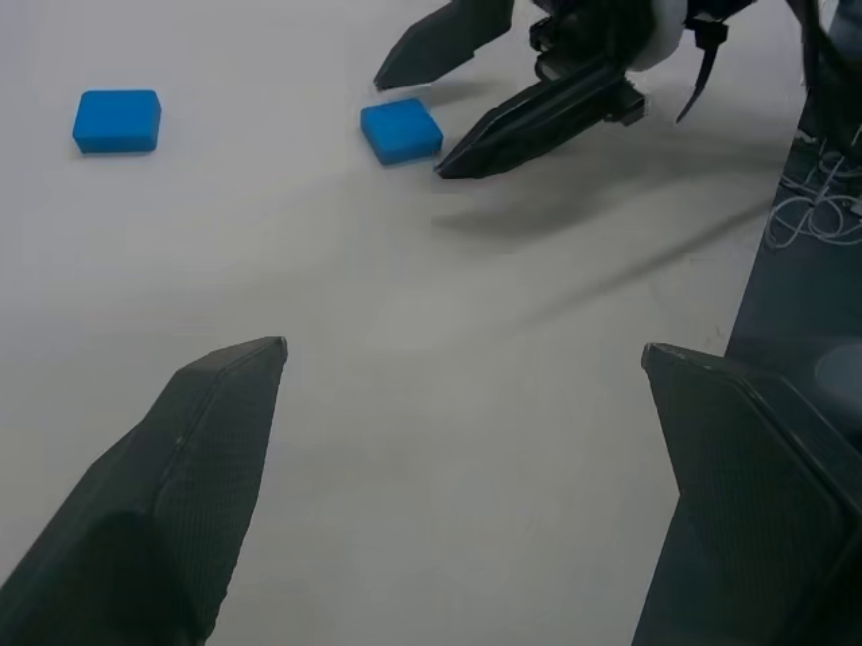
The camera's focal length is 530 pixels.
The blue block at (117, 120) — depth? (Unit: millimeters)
226

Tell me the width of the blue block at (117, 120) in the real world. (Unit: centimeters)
3.3

